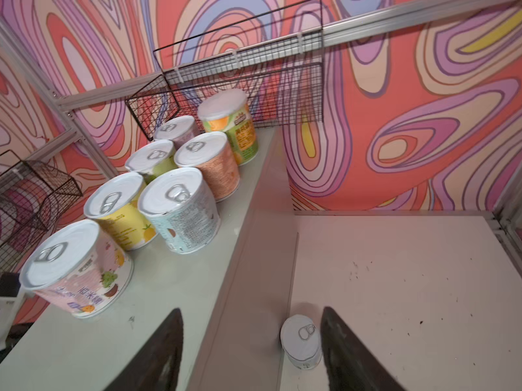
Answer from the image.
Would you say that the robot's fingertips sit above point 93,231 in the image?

No.

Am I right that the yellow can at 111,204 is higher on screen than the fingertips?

Yes.

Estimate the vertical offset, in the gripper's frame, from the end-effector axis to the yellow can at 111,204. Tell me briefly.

Move the gripper 3.9 cm down.

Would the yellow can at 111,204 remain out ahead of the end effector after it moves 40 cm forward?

no

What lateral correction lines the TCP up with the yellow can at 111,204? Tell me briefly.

My estimate is 15.8 cm to the left.

